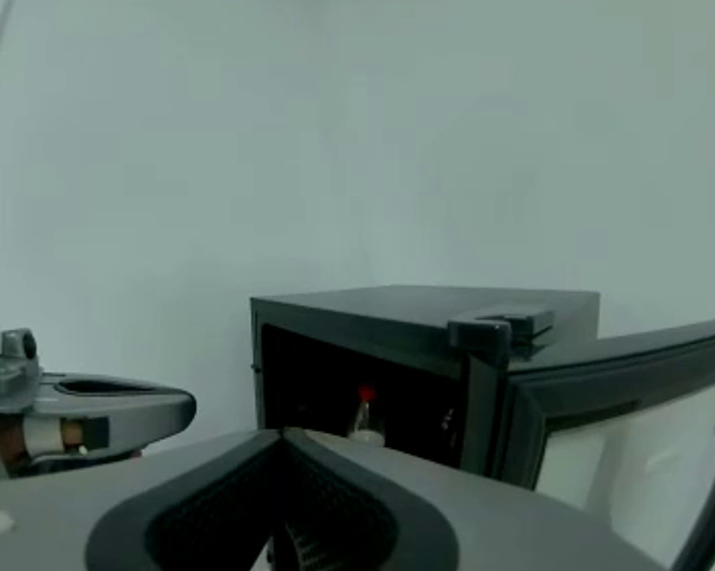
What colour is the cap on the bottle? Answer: The cap is red.
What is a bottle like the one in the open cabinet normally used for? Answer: Holding liquid
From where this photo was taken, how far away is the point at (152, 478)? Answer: 5.9 centimetres
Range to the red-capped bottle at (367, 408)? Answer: 48.0 centimetres
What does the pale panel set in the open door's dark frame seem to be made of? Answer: It seems to be made of glass or clear plastic.
